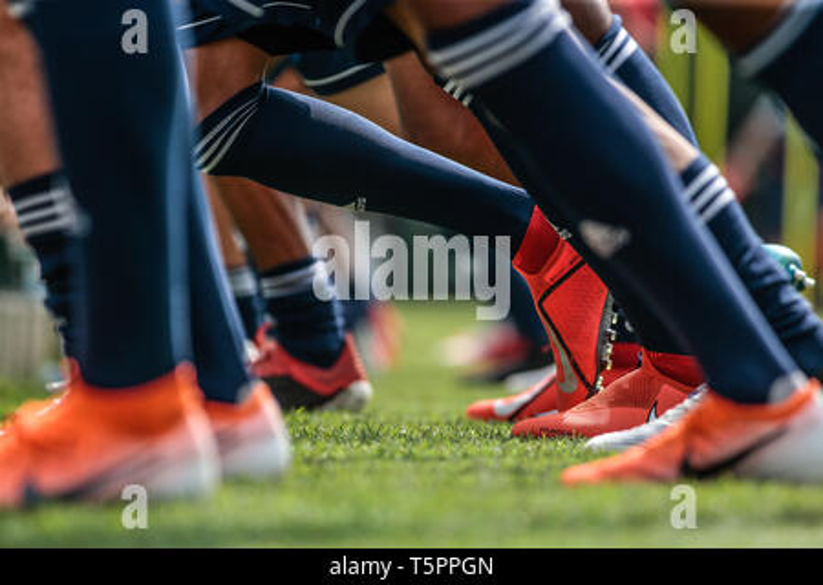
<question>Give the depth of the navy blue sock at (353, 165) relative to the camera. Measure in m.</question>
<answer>The navy blue sock at (353, 165) sits about 1.90 m away.</answer>
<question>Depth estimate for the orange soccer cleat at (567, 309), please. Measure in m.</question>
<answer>About 1.93 m.</answer>
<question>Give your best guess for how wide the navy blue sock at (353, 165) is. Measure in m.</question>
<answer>Just about 0.09 m.</answer>
